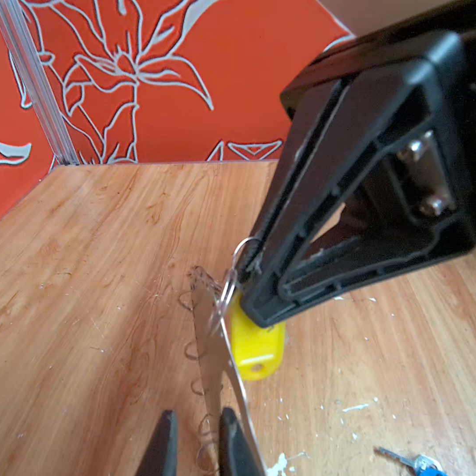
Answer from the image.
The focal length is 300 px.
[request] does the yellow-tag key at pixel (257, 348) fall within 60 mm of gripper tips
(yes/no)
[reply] yes
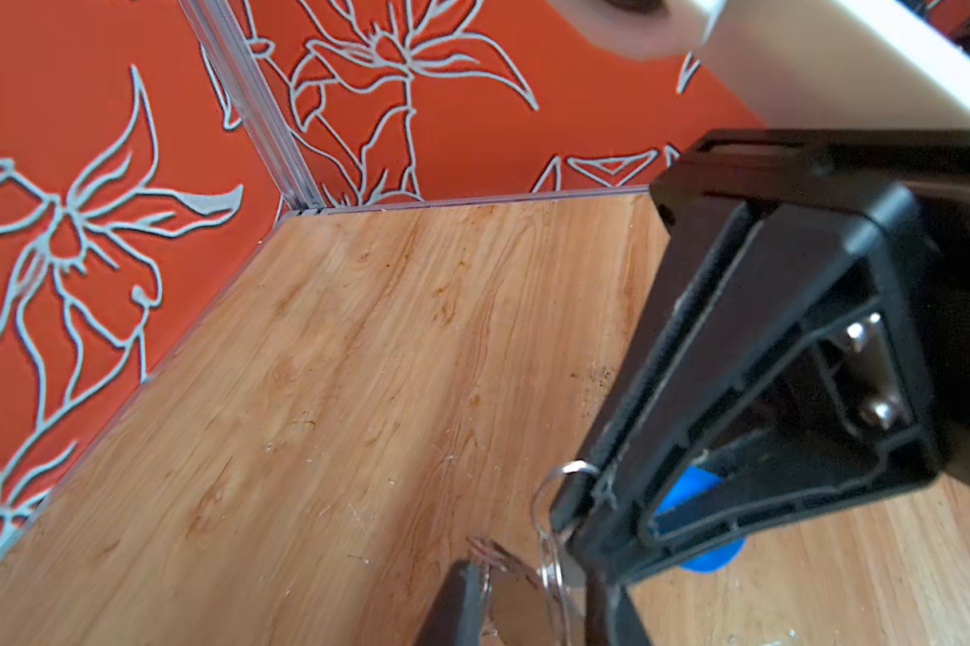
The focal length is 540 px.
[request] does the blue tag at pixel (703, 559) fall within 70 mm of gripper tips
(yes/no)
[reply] yes
